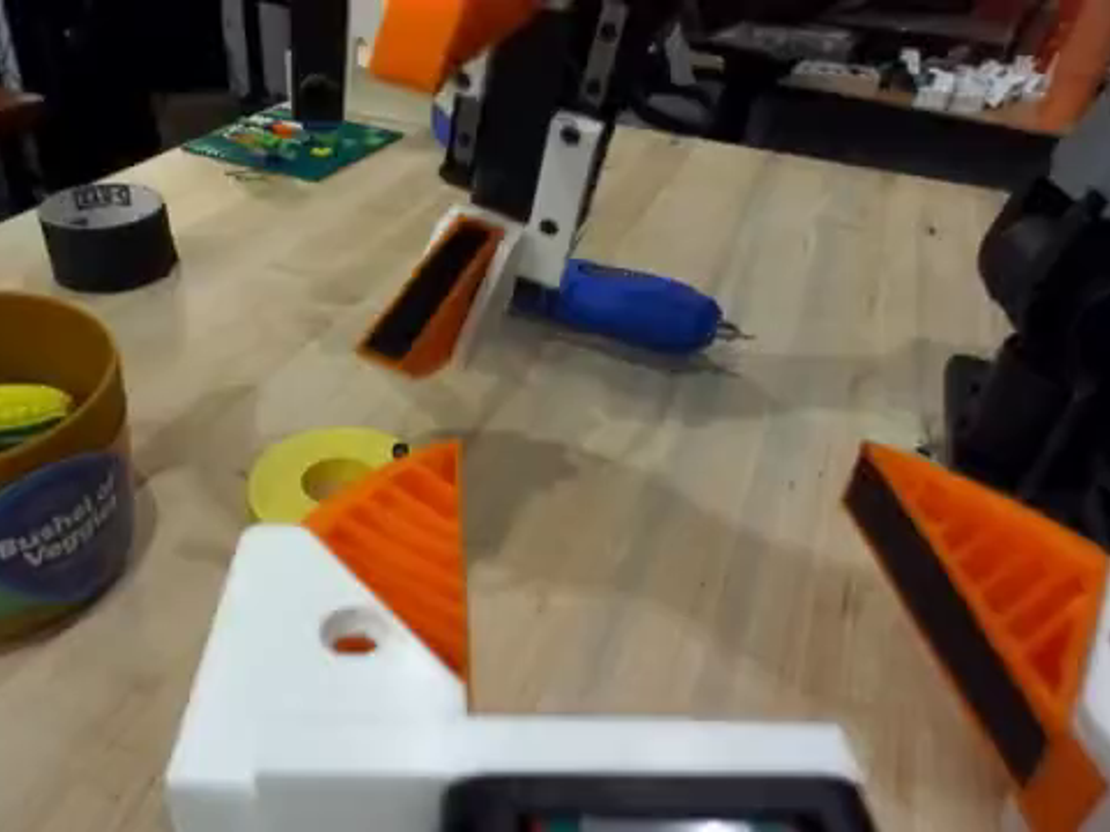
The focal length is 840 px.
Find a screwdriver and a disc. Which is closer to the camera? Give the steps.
Screwdriver: at (641, 306), depth ≈ 53.4 cm
Disc: at (324, 470), depth ≈ 42.8 cm
Comparison: 42.8 < 53.4
Closer to the camera: disc
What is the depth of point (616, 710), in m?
0.33
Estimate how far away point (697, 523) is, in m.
0.42
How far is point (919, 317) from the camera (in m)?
0.61
